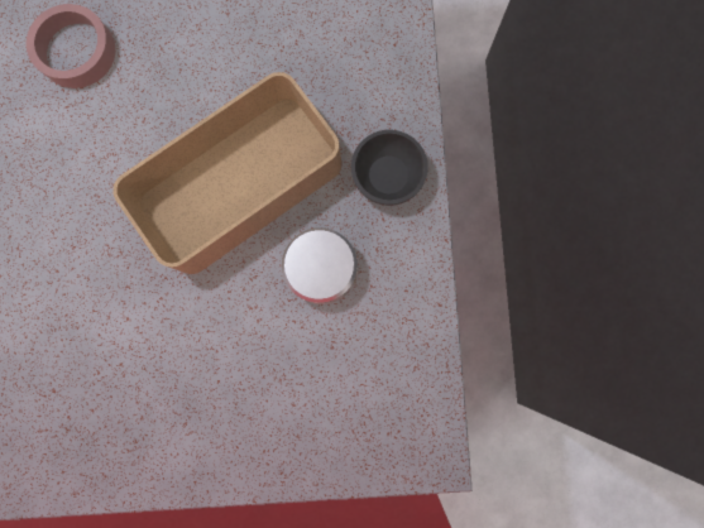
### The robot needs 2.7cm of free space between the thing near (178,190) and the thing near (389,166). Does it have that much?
no

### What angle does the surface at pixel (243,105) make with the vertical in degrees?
1

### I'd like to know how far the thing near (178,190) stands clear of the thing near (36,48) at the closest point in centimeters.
15.3

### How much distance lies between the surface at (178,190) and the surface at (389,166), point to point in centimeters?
25.4

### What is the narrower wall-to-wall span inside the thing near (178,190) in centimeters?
11.3

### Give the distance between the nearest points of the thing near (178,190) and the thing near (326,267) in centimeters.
3.9

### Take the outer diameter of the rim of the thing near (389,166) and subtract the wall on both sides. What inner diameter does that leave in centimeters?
7.9

